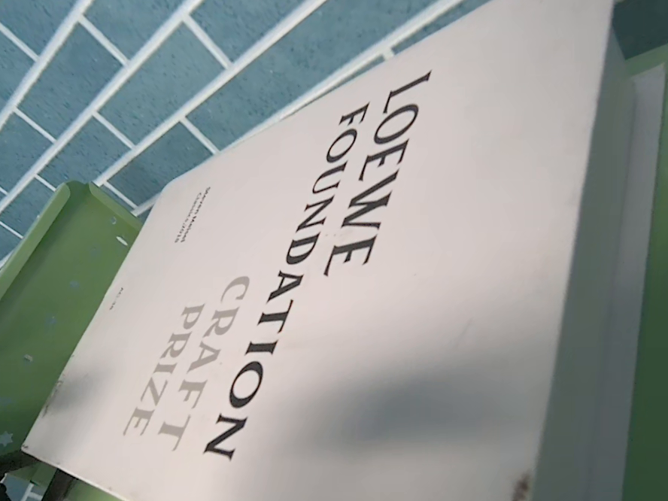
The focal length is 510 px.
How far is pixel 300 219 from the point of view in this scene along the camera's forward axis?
0.641ft

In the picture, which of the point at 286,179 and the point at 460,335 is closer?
the point at 460,335

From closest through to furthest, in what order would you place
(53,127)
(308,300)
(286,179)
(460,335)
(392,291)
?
(460,335) < (392,291) < (308,300) < (286,179) < (53,127)

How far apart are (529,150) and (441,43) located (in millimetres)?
80

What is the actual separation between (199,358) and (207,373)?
12 millimetres

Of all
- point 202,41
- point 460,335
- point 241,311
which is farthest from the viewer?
point 202,41

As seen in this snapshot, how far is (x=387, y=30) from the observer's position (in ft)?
1.00

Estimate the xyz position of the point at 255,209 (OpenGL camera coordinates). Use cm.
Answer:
(-3.4, 1.5, -22.6)

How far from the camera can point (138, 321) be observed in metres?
0.24

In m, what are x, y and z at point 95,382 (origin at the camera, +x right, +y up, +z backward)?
(-0.116, -0.061, -0.239)

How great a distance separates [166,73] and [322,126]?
0.609 ft

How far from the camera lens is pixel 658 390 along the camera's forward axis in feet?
0.40

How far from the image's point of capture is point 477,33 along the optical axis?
0.18m

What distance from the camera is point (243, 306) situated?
7.37 inches

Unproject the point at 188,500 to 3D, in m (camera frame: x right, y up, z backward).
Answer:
(-0.043, -0.070, -0.143)

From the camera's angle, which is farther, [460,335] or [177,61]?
[177,61]

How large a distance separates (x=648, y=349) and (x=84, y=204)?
0.38 metres

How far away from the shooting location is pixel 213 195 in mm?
268

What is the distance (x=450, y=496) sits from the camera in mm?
89

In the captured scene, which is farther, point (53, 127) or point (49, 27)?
point (53, 127)

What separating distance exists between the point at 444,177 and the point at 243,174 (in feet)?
0.44

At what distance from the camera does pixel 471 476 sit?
0.09 metres

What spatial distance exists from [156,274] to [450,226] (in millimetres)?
177
